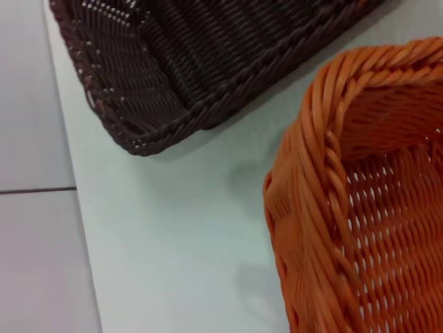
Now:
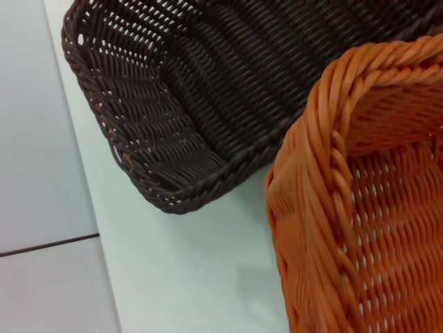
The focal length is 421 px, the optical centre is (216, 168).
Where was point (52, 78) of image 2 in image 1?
[41, 37]
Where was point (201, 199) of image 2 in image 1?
[165, 141]
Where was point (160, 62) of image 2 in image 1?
[142, 21]
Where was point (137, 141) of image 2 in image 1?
[111, 89]
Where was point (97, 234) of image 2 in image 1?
[75, 188]
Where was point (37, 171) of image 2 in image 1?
[20, 122]
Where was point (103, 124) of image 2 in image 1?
[80, 71]
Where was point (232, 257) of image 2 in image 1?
[199, 209]
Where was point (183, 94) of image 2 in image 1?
[161, 52]
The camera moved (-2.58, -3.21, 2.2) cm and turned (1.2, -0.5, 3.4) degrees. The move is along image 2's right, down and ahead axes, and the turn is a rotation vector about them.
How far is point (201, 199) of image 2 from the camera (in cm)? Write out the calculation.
Match in image 1: (165, 141)
Lens distortion: small
Corrected for the turn = (165, 141) rotated by (-1.2, 0.5, -3.4) degrees = (168, 153)
Shift in y = 153 - 199 = -46 px
Pixels from centre = 153 - 168 = -15 px
Depth = (focal length * move down - pixels from centre * move ahead) / shift = (421 * (-3.21) - (-15) * 2.2) / (-46) = (-1351.41 - (-33)) / (-46) = -1318.41 / (-46) = 28.7 cm
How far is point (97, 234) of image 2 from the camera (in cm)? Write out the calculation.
Match in image 1: (75, 188)
Lens distortion: small
Corrected for the turn = (75, 188) rotated by (-1.2, 0.5, -3.4) degrees = (81, 205)
Shift in y = 205 - 234 = -29 px
Pixels from centre = 205 - 168 = 37 px
Depth = (focal length * move down - pixels from centre * move ahead) / shift = (421 * (-3.21) - 37 * 2.2) / (-29) = (-1351.41 - 81.4) / (-29) = -1432.81 / (-29) = 49.4 cm
